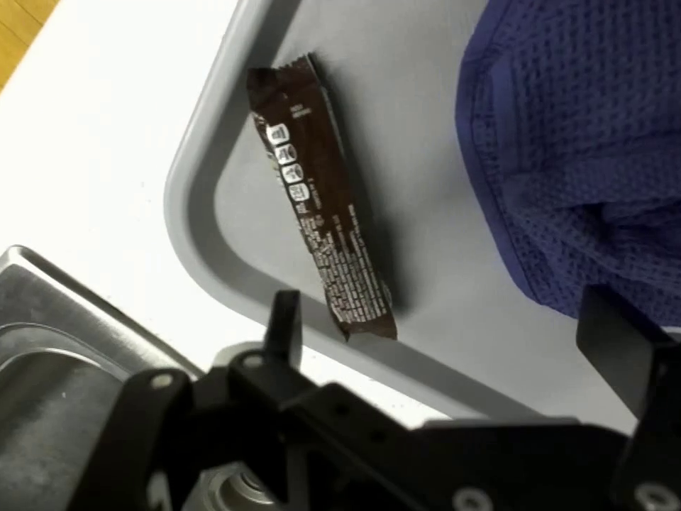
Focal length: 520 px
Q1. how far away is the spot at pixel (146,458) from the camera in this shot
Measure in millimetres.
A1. 85

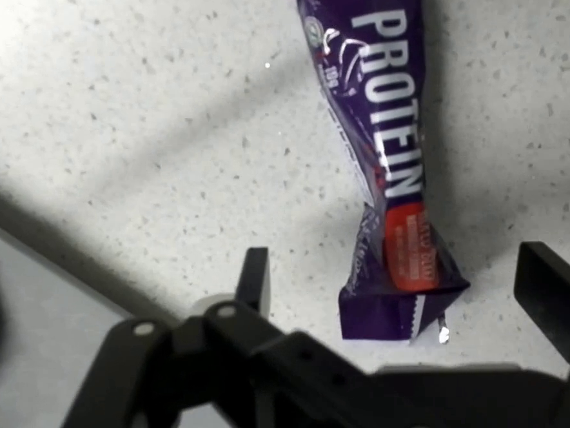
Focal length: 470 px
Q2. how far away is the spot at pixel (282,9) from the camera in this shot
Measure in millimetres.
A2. 159

